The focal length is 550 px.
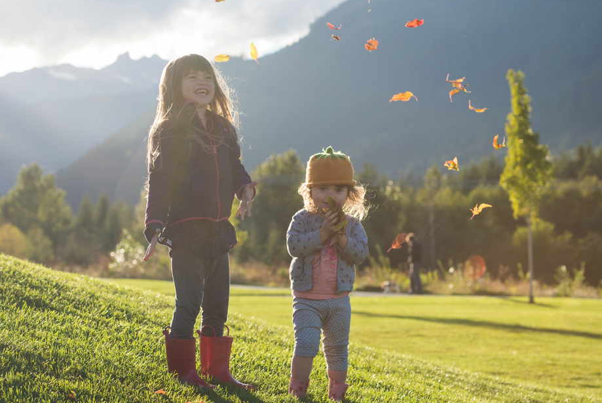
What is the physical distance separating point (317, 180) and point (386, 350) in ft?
13.5

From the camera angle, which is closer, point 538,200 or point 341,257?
point 341,257

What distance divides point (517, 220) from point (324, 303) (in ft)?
184

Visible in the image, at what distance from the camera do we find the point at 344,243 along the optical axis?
326 cm

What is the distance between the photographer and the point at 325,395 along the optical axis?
11.6 ft

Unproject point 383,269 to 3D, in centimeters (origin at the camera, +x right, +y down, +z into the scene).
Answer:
(401, 329, 2651)

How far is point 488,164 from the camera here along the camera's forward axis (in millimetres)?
74088

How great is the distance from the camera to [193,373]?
3.38 m

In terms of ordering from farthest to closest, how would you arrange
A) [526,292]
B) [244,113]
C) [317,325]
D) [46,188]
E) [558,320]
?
[46,188], [526,292], [558,320], [244,113], [317,325]

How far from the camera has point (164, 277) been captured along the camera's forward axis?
27879 millimetres

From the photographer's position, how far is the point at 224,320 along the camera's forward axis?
360 cm

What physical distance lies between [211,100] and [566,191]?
5727cm

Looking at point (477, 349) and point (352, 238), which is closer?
point (352, 238)

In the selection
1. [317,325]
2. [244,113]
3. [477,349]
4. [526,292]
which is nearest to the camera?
[317,325]

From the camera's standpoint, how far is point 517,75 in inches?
684

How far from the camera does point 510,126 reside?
684 inches

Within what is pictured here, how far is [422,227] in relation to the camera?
171 feet

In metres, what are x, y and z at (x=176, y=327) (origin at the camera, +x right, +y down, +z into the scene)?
(-0.76, 0.76, 3.38)

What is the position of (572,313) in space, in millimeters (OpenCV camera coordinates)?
(7259, 2984, 14363)

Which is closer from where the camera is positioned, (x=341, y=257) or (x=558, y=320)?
(x=341, y=257)

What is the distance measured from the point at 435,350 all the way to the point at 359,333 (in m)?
1.65

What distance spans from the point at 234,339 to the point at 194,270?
1836mm

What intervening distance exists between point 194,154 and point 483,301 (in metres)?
15.8
